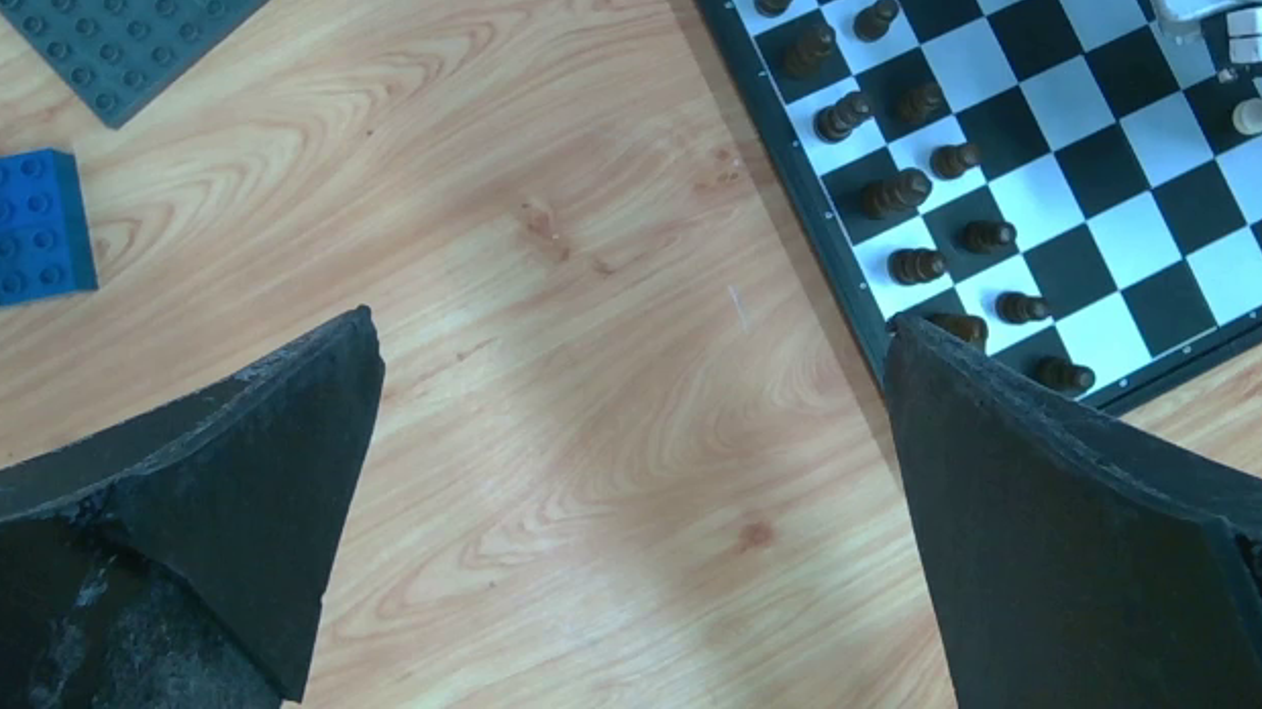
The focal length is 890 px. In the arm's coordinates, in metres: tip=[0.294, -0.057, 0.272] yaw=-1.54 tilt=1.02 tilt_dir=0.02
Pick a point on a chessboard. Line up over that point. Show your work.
Chessboard: pixel (1197, 235)
Spot straight below the gripper: (613, 337)
Offset right in the picture ~ 0.274 m
Offset up in the picture ~ 0.052 m
Picture right, in the arm's axes = (cos(yaw), sin(yaw)) = (cos(-1.54), sin(-1.54)) = (0.031, -1.000)
Picture up, in the arm's axes = (-sin(yaw), cos(yaw)) = (1.000, 0.031)
Move = offset right * picture right + offset up * picture up = 0.274 * (0.031, -1.000) + 0.052 * (1.000, 0.031) = (0.060, -0.272) m
New position = tip + move = (0.294, -0.057) + (0.060, -0.272) = (0.354, -0.329) m
Distance to move = sqrt(0.060**2 + (-0.272)**2) = 0.279 m
Lined up before moving (within 0.02 m)? 0.279 >= 0.02, so no
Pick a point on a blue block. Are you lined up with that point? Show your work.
Blue block: pixel (27, 184)
Spot straight below the gripper: (613, 337)
Offset right in the picture ~ -0.256 m
Offset up in the picture ~ 0.061 m
Picture right, in the arm's axes = (cos(yaw), sin(yaw)) = (cos(-1.54), sin(-1.54)) = (0.031, -1.000)
Picture up, in the arm's axes = (-sin(yaw), cos(yaw)) = (1.000, 0.031)
Move = offset right * picture right + offset up * picture up = -0.256 * (0.031, -1.000) + 0.061 * (1.000, 0.031) = (0.053, 0.258) m
New position = tip + move = (0.294, -0.057) + (0.053, 0.258) = (0.347, 0.201) m
Distance to move = sqrt(0.053**2 + 0.258**2) = 0.263 m
Lined up (within 0.02 m)? 0.263 >= 0.02, so no
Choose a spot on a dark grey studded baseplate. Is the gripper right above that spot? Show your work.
Dark grey studded baseplate: pixel (123, 31)
Spot straight below the gripper: (613, 337)
Offset right in the picture ~ -0.226 m
Offset up in the picture ~ 0.134 m
Picture right, in the arm's axes = (cos(yaw), sin(yaw)) = (cos(-1.54), sin(-1.54)) = (0.031, -1.000)
Picture up, in the arm's axes = (-sin(yaw), cos(yaw)) = (1.000, 0.031)
Move = offset right * picture right + offset up * picture up = -0.226 * (0.031, -1.000) + 0.134 * (1.000, 0.031) = (0.127, 0.230) m
New position = tip + move = (0.294, -0.057) + (0.127, 0.230) = (0.421, 0.173) m
Distance to move = sqrt(0.127**2 + 0.230**2) = 0.263 m
Lined up (within 0.02 m)? 0.263 >= 0.02, so no
